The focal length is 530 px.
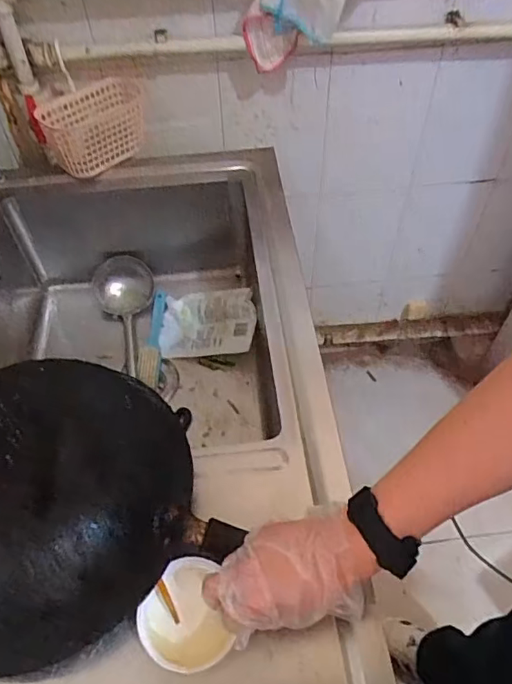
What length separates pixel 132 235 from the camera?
3.335 ft

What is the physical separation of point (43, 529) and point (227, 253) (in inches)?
28.69

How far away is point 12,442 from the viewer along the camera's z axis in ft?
1.61

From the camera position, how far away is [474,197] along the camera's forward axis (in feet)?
3.94

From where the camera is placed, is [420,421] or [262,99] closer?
[262,99]

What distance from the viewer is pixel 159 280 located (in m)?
1.06

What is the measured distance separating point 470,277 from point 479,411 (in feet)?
3.60

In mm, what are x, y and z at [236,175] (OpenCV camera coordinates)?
(-34, -290, 930)

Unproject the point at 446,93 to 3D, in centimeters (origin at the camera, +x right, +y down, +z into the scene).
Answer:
(35.6, -46.5, 99.7)

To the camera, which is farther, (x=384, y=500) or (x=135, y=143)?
(x=135, y=143)

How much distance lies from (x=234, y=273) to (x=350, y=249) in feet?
1.22

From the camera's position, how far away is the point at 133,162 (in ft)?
3.10

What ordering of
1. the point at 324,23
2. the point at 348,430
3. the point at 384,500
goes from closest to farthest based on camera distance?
the point at 384,500 → the point at 324,23 → the point at 348,430

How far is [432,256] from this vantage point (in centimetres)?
133.4

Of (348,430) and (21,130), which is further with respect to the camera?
(348,430)

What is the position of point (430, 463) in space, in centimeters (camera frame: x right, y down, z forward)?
(13.4, 9.3, 40.8)

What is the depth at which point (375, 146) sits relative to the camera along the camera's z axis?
3.593ft

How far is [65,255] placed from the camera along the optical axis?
1.01 meters

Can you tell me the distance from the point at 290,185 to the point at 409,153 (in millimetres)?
255

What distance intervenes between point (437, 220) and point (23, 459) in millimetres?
1073

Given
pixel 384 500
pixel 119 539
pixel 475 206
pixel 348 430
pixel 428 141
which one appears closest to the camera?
pixel 384 500

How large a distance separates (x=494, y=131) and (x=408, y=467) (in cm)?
91.3

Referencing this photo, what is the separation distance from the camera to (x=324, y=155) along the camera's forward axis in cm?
109.7
